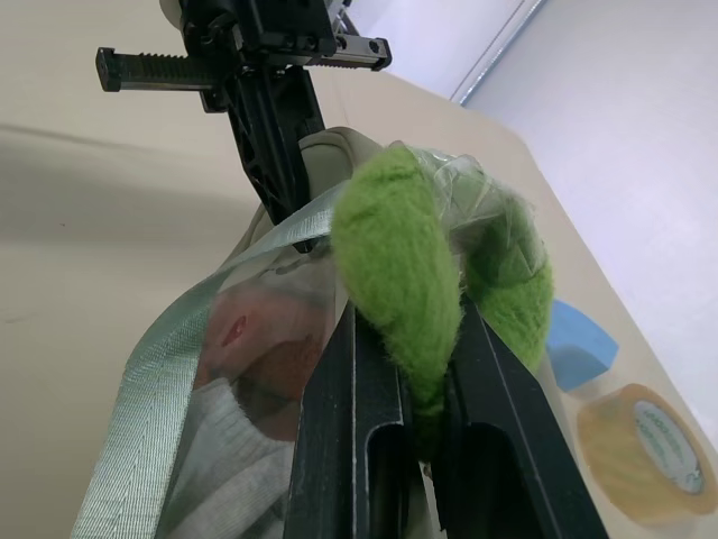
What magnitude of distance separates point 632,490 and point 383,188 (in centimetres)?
41.1

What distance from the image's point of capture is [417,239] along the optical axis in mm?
64

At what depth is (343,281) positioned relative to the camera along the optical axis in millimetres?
67

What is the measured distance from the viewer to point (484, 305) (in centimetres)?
10.1

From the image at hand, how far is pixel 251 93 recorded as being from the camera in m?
0.17

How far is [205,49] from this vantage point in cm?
17.0

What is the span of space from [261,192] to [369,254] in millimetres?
119

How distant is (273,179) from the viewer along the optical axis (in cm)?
16.8

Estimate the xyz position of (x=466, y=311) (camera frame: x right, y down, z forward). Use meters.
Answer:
(0.018, 0.007, 0.072)

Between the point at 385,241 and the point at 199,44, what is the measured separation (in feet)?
0.49

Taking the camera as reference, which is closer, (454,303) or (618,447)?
(454,303)

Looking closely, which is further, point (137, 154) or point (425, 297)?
point (137, 154)

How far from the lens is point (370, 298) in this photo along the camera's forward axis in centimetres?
6.4

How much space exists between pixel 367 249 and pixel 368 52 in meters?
0.15

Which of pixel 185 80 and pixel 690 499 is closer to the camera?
pixel 185 80

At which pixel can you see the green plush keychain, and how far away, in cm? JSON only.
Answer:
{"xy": [408, 270], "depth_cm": 6.3}

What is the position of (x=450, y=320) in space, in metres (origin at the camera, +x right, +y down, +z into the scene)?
(0.014, 0.008, 0.065)

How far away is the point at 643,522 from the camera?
1.195ft
